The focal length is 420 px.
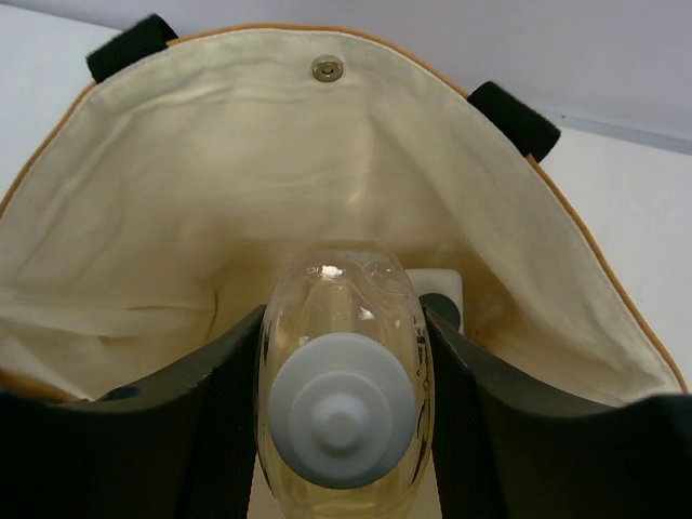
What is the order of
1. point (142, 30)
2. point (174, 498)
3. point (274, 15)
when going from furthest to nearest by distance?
point (274, 15)
point (142, 30)
point (174, 498)

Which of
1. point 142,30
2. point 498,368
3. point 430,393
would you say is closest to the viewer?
point 498,368

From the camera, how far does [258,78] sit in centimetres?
20.1

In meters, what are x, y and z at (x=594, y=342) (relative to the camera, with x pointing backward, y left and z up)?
(-0.170, -0.098, -0.032)

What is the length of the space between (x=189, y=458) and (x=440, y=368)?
64 mm

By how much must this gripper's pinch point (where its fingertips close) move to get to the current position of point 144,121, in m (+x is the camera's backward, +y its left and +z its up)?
(-0.053, 0.098, 0.085)

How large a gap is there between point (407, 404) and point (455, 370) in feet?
0.046

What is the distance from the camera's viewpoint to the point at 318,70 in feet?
0.642

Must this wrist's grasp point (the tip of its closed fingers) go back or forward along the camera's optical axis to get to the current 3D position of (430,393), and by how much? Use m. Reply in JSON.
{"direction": "back", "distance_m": 0.029}

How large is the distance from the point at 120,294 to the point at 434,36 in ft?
1.249

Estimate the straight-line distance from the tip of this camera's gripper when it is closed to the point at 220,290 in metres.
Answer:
0.316

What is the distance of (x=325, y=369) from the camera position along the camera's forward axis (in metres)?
0.098

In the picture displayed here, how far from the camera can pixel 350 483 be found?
9.3cm

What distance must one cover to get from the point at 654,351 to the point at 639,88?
0.381m

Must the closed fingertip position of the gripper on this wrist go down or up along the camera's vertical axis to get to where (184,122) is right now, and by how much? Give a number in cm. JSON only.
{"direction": "up", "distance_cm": 8.9}

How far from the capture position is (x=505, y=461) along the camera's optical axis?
0.209ft

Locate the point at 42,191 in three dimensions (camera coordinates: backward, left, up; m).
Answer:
(-0.188, 0.138, 0.032)

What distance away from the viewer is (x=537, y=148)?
174 millimetres

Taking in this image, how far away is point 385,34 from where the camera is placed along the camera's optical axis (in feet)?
1.470

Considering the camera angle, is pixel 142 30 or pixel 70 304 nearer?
pixel 142 30

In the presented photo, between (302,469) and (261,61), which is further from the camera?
(261,61)

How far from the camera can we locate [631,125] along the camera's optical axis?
0.471 meters

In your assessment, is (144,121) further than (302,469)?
Yes

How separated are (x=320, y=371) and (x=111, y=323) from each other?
22.3 centimetres

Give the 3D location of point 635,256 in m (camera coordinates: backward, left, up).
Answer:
(-0.451, -0.307, 0.006)

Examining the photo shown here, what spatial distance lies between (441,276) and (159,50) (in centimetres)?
21.5

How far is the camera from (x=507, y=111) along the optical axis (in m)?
0.177
